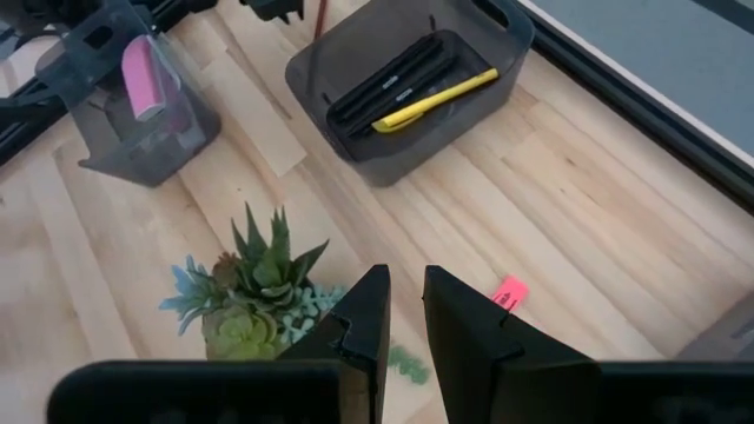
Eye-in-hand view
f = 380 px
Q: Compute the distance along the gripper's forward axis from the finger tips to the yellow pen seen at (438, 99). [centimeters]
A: 30.6 cm.
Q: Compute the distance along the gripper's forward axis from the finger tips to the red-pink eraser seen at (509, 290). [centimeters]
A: 19.3 cm.
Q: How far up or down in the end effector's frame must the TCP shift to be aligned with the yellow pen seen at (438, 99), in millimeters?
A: 29 mm up.
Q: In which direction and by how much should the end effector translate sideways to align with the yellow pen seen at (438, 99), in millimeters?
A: 56 mm right.
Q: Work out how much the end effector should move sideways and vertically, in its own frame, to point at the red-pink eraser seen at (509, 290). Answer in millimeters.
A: 109 mm right; 123 mm down.
